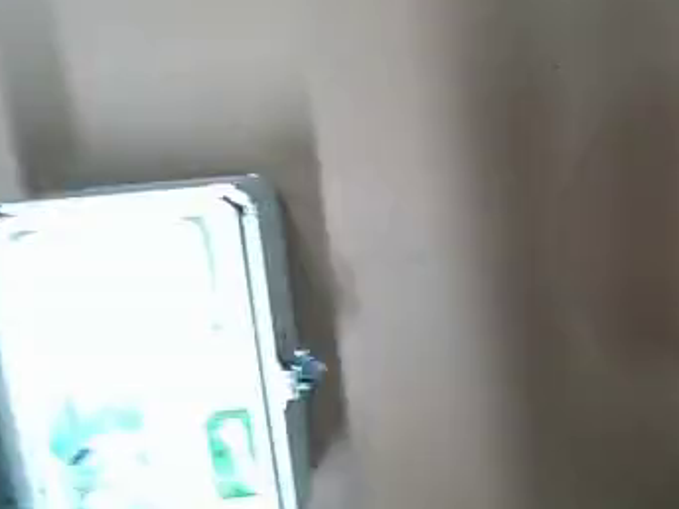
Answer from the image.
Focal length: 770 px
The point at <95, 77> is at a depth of 575 mm.
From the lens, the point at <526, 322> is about 590 mm away.
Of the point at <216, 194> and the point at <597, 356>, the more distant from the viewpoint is the point at <597, 356>.
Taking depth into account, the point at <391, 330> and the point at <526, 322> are 106 mm apart.
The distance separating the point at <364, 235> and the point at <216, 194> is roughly 147 mm.
